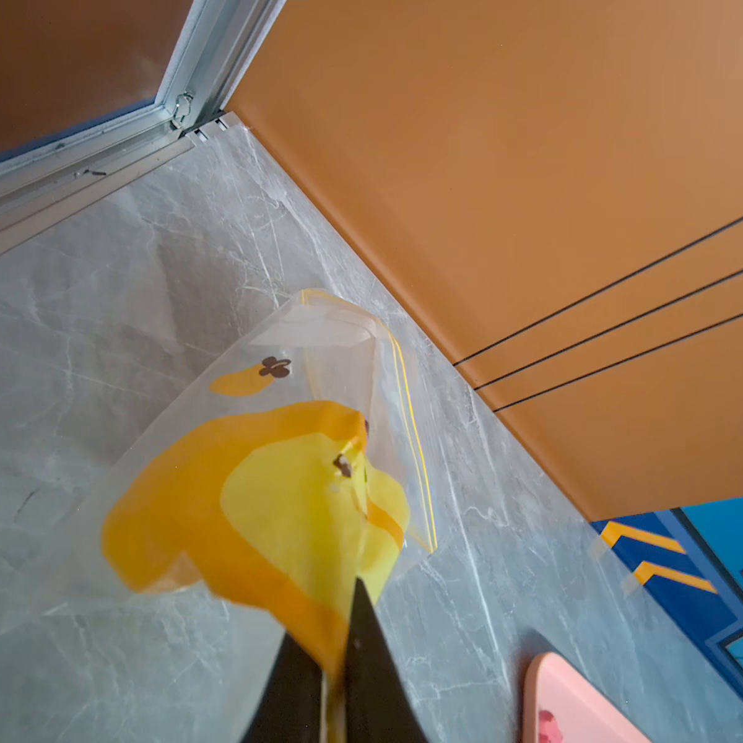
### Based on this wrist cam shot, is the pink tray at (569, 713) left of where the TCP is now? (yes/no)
no

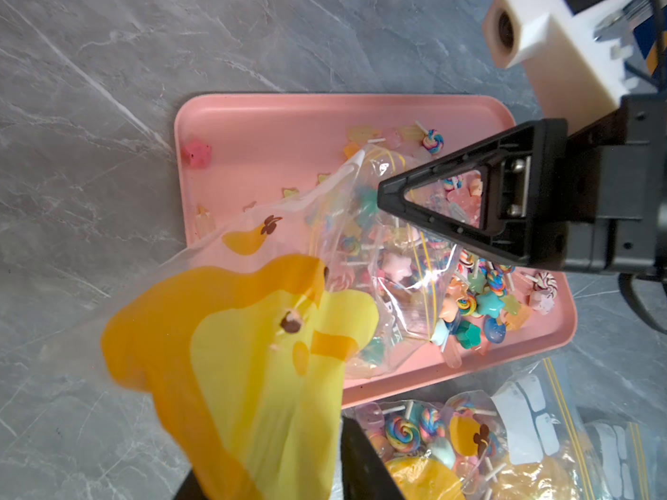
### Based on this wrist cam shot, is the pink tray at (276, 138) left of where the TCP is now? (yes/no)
yes

